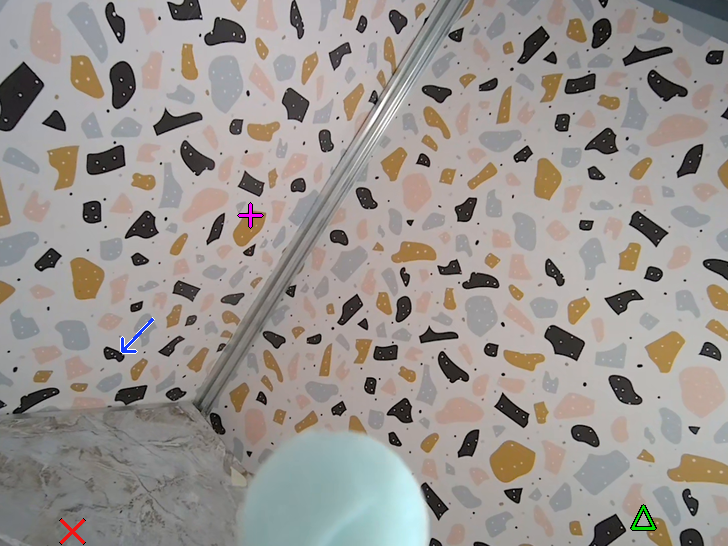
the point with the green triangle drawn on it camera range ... 60 cm
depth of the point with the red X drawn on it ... 44 cm
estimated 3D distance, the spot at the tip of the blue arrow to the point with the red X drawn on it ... 25 cm
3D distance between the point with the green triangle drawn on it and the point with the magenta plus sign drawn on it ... 70 cm
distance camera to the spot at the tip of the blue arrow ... 64 cm
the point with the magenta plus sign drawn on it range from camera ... 71 cm
